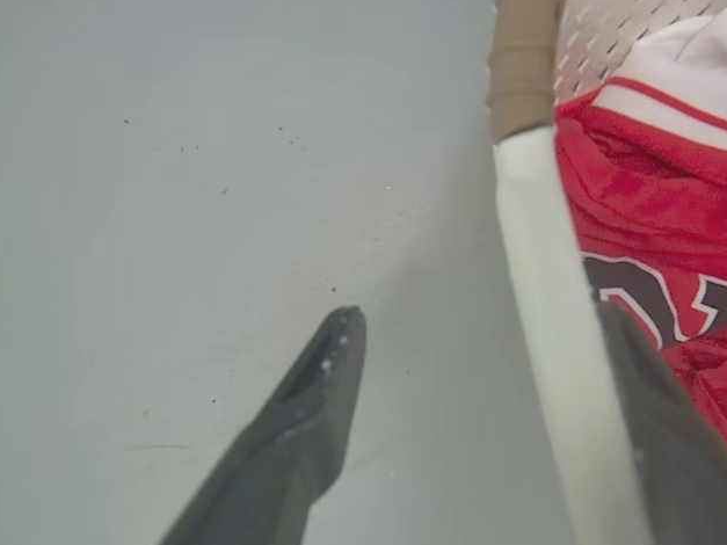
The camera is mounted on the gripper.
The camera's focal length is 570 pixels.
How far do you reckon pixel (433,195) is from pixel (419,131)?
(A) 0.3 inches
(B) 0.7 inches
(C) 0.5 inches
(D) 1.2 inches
(D)
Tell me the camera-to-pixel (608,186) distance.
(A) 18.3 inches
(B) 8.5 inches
(B)
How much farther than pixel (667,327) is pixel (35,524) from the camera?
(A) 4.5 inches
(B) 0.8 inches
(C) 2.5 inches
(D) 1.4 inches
(C)
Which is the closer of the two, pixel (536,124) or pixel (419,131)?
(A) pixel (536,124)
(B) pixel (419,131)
(A)
